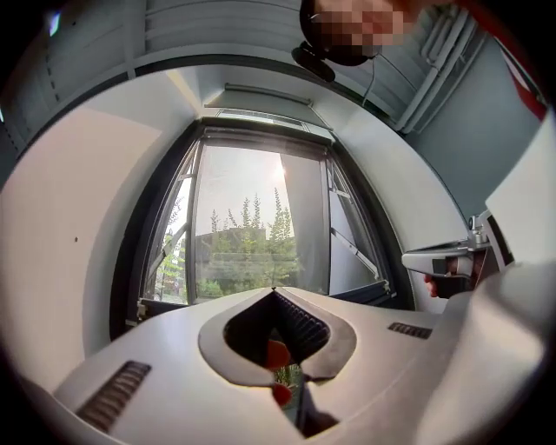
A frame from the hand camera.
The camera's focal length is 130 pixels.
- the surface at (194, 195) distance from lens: 51.3 centimetres.
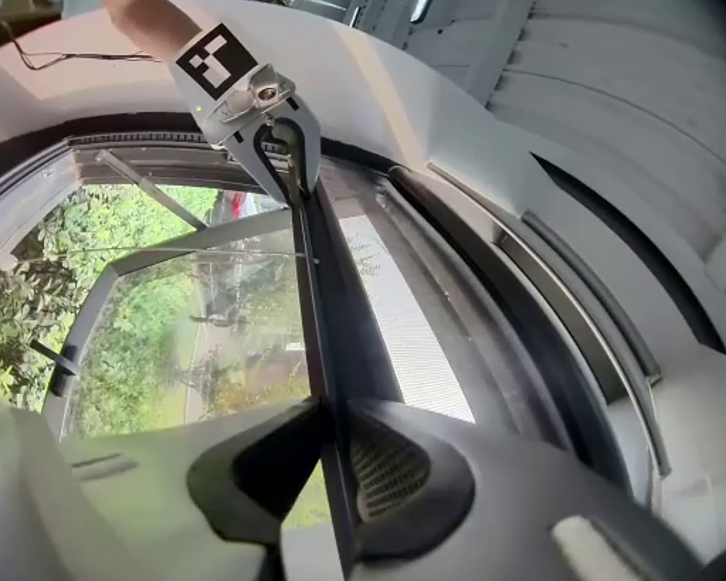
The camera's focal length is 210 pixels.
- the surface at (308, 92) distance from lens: 32.6 centimetres.
